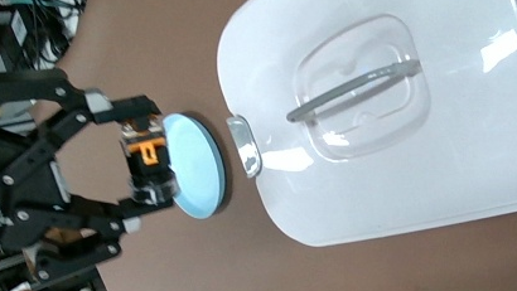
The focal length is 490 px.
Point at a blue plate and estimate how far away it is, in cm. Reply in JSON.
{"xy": [197, 164], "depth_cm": 84.6}
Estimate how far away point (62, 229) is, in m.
0.362
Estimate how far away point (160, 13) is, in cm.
79.3
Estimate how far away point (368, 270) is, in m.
0.659
